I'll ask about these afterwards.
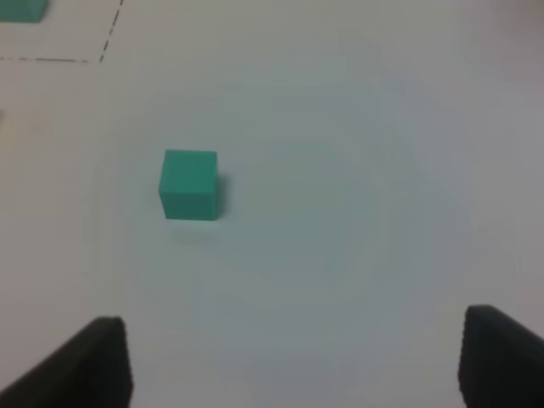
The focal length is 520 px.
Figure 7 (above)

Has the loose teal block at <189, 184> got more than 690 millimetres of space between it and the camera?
no
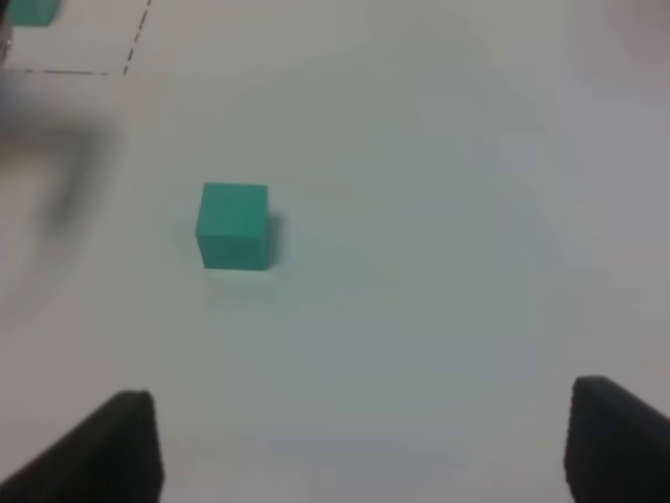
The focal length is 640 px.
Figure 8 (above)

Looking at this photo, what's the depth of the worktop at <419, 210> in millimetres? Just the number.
440
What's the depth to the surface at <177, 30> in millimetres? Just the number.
541
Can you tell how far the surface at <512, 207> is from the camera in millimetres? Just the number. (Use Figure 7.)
427
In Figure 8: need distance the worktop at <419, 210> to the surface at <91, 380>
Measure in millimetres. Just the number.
233
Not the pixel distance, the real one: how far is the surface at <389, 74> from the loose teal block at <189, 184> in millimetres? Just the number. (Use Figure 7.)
253
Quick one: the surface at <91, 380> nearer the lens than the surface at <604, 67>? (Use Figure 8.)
yes
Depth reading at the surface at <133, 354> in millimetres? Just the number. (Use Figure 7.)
341
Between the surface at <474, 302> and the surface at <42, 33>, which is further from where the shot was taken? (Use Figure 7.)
surface at <42, 33>
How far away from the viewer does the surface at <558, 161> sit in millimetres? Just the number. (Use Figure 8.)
473
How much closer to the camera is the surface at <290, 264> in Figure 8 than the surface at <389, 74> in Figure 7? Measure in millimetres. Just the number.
108
